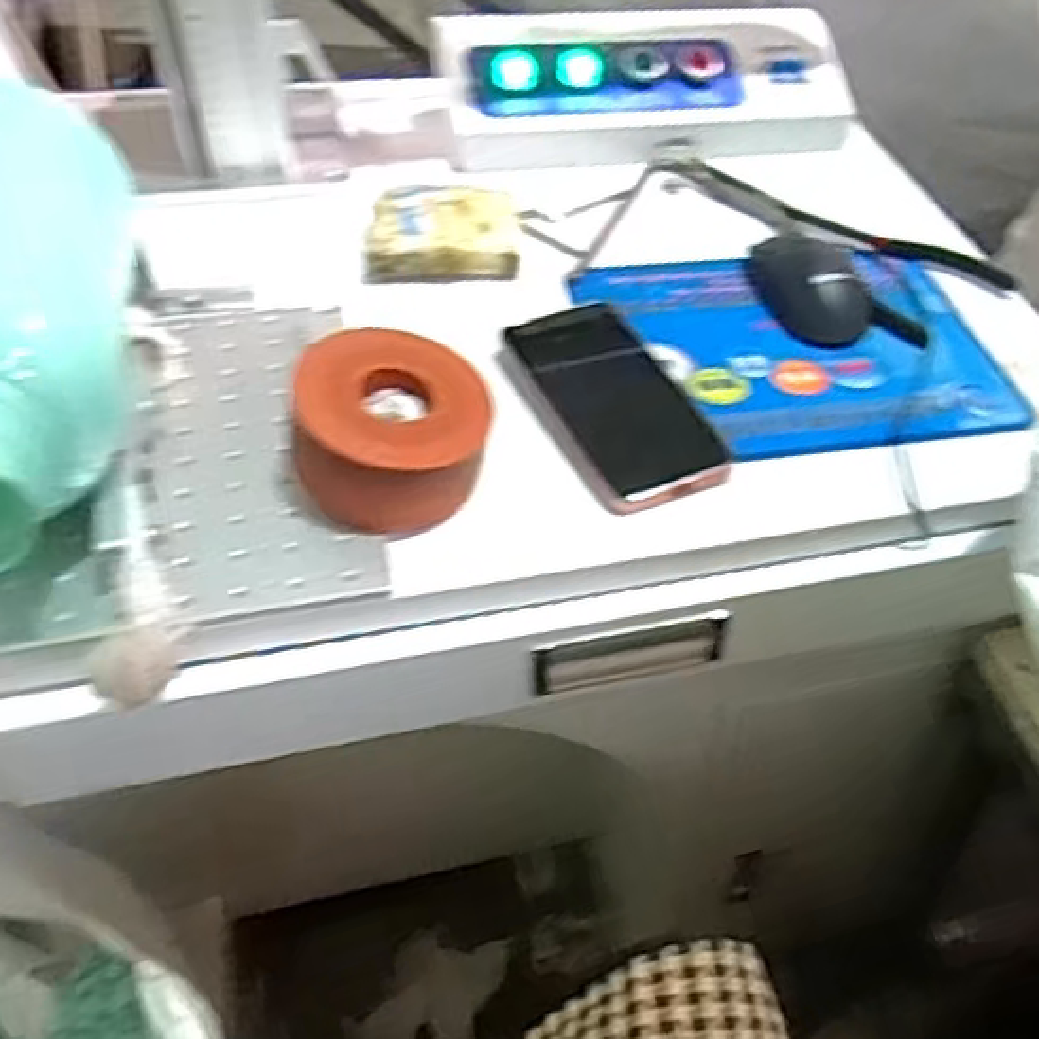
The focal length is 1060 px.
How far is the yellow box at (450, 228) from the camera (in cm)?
71.3
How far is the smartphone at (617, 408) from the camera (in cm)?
62.3
